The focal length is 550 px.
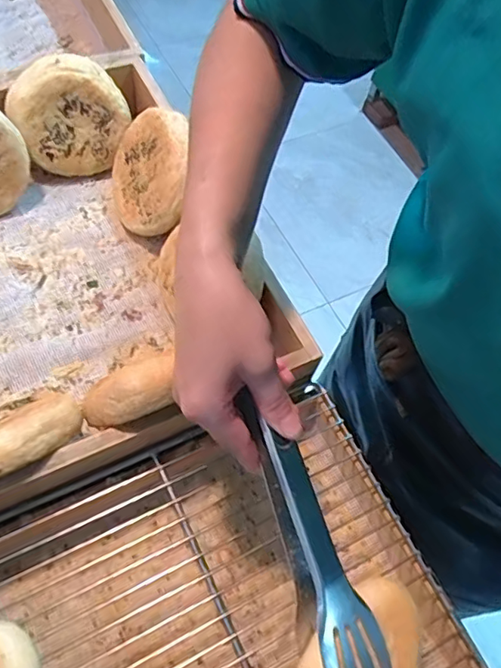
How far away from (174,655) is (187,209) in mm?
326

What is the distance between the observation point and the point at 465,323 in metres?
0.261

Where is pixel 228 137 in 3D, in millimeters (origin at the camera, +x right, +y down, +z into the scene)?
(-14, -127, 350)

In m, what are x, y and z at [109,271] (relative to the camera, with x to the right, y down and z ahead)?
(-0.142, -0.064, 0.552)

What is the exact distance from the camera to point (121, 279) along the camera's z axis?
54.9cm

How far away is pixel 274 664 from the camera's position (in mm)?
414

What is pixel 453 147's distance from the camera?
226 mm

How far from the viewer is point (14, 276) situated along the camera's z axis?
533 mm

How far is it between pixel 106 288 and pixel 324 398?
0.241 m

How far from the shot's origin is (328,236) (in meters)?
1.677

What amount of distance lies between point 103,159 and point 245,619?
472 mm

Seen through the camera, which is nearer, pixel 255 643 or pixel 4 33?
pixel 255 643

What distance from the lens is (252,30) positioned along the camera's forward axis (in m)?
0.363

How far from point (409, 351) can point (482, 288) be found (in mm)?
192

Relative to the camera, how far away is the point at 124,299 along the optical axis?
1.755 ft

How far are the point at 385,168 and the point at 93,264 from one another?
4.691ft

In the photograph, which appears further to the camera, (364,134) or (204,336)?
(364,134)

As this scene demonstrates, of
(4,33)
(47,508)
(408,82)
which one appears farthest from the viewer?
(4,33)

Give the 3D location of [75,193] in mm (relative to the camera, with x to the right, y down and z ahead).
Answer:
(-191, -154, 595)

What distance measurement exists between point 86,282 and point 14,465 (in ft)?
0.751

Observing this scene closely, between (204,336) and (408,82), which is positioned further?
(204,336)

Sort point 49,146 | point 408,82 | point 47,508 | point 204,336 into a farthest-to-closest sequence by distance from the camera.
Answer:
point 49,146 > point 47,508 > point 204,336 > point 408,82

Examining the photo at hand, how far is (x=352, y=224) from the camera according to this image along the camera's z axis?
5.618 ft
